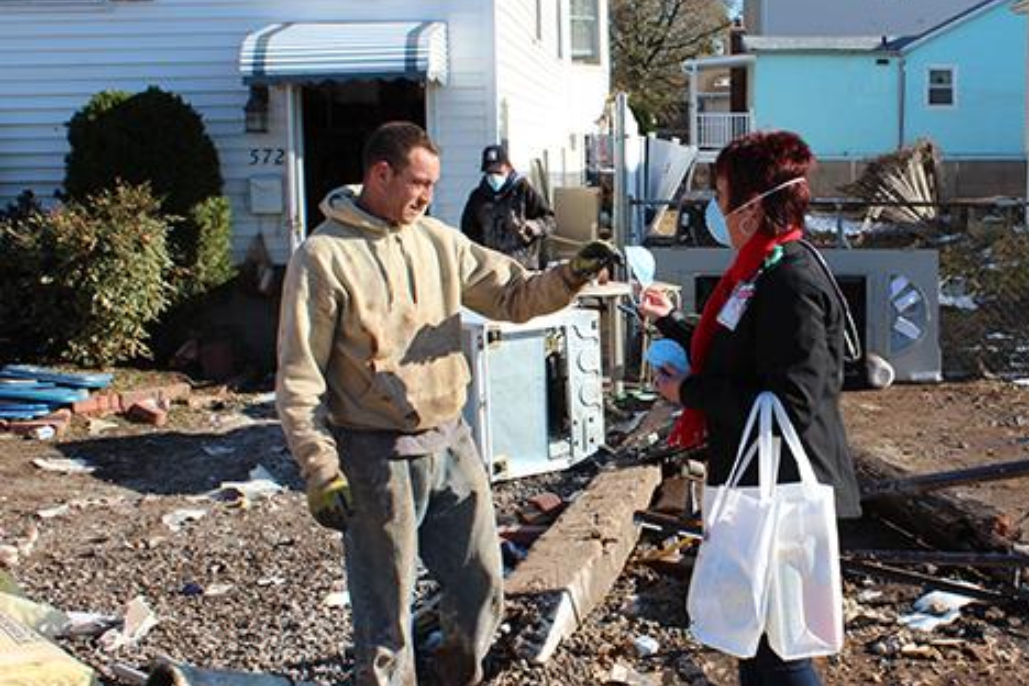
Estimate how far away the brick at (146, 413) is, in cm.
947.7
